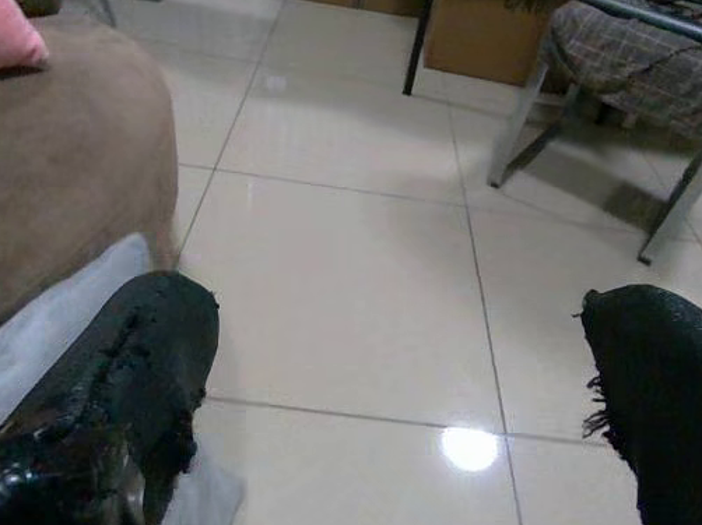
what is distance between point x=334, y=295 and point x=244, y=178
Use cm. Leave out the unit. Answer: 36.2
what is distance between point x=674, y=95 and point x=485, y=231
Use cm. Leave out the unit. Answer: 40.7
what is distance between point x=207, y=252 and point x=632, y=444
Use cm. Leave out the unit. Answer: 95.8
